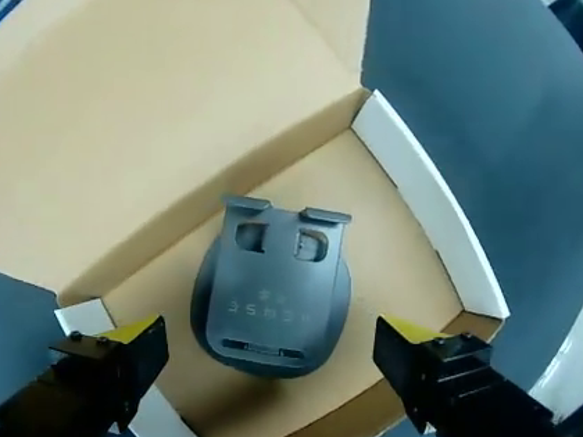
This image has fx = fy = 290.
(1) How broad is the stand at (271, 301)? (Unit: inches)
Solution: Around 3.4 in
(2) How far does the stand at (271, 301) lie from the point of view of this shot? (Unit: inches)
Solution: Around 5.7 in
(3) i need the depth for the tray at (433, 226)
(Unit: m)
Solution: Around 0.153 m
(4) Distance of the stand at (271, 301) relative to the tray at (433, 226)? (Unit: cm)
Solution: Around 10.3 cm
